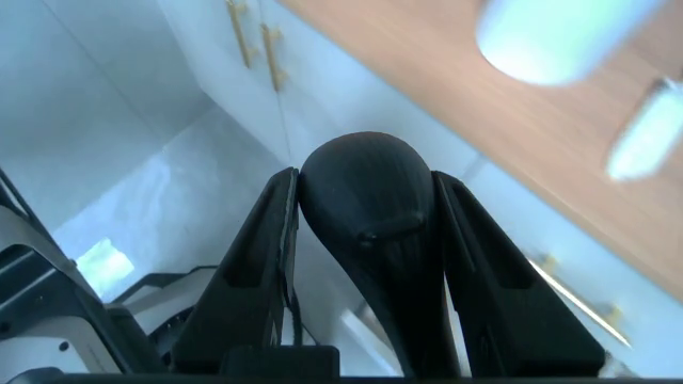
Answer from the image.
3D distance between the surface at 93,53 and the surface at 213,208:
53.0 cm.
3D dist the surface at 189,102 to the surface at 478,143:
101.9 cm.
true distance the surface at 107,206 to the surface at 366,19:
107.2 cm.
